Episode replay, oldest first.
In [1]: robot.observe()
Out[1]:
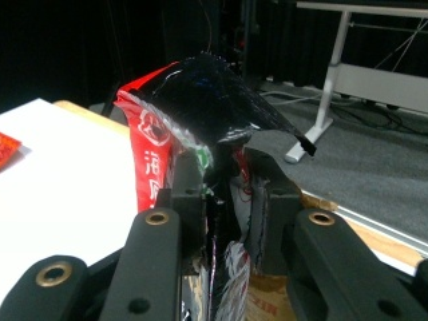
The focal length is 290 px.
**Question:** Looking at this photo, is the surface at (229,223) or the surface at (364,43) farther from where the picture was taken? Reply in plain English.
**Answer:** Farther: the surface at (364,43)

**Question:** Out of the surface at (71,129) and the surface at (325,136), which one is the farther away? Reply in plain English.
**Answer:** It would be the surface at (325,136).

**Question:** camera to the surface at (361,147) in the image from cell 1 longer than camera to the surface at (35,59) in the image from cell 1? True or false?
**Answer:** True.

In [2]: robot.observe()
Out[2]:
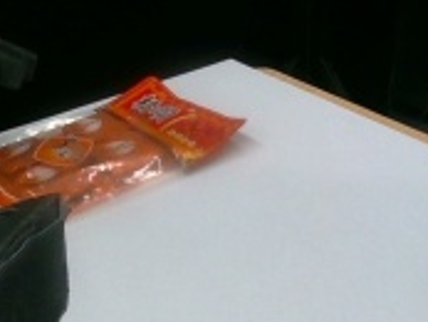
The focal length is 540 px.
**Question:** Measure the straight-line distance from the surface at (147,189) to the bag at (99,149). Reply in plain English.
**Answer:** approx 0.07 meters

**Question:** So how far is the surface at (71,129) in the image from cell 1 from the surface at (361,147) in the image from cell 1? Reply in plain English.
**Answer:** About 1.48 meters.

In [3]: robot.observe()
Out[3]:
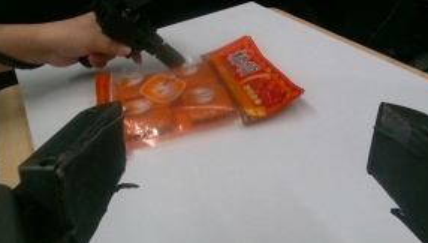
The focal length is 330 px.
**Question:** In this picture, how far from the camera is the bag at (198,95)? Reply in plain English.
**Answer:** Close to 0.43 meters.

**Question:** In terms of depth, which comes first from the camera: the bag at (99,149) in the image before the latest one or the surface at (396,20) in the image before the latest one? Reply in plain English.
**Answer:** The closer one is the bag at (99,149) in the image before the latest one.

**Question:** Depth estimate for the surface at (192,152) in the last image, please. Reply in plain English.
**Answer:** That's 0.37 meters.

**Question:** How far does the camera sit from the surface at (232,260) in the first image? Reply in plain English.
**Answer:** That's 0.09 meters.

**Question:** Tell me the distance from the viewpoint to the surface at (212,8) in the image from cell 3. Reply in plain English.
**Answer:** That's 1.47 meters.

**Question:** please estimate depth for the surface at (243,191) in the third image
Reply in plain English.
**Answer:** Its depth is about 0.33 meters.

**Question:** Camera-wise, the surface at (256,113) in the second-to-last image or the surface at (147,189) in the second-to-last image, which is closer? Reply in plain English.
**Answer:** The surface at (147,189) in the second-to-last image is in front.

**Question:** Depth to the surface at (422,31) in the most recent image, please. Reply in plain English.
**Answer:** Its depth is about 1.60 meters.

